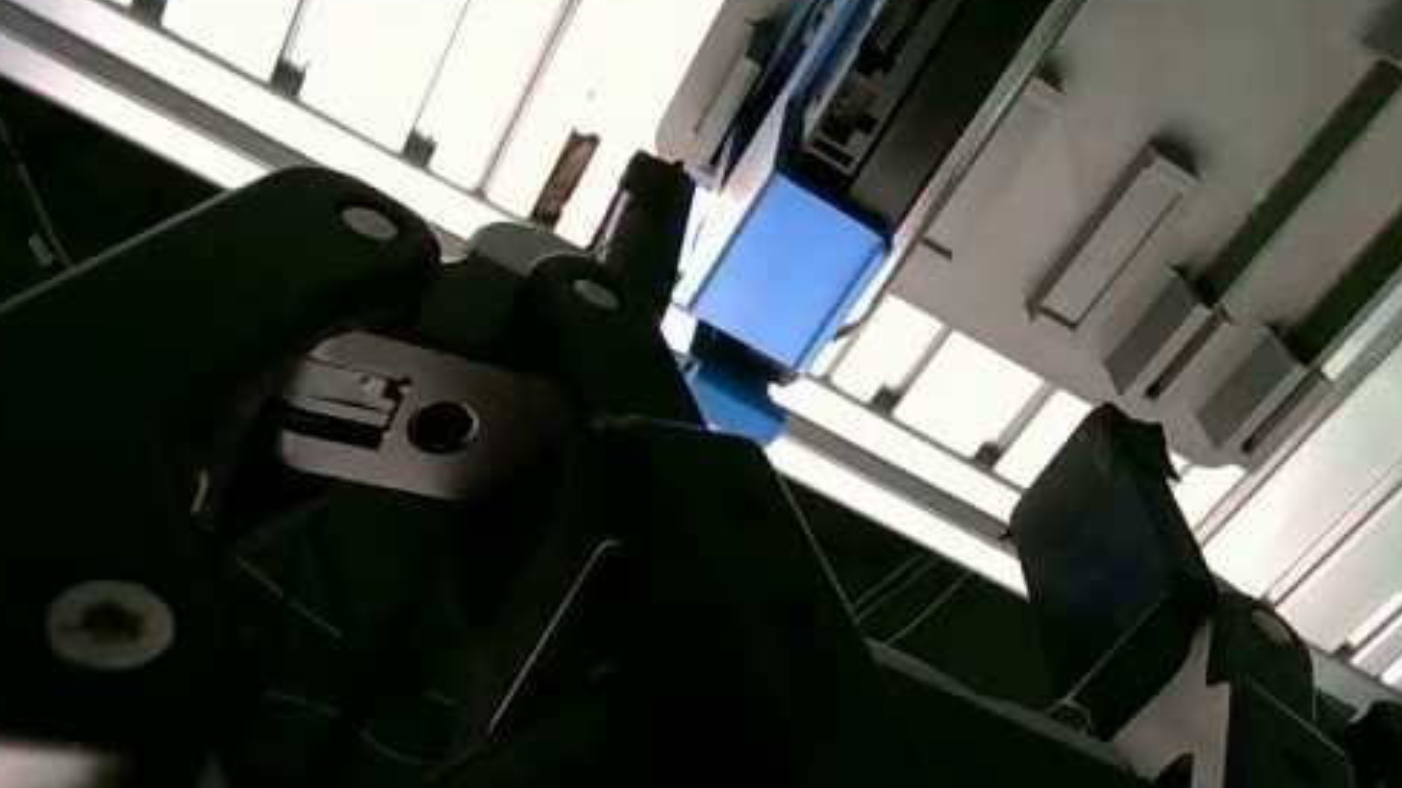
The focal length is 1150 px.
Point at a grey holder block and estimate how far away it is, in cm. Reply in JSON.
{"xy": [1140, 215], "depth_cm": 31.3}
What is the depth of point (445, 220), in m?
0.337
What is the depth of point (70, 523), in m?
0.064
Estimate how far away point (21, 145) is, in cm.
117.0
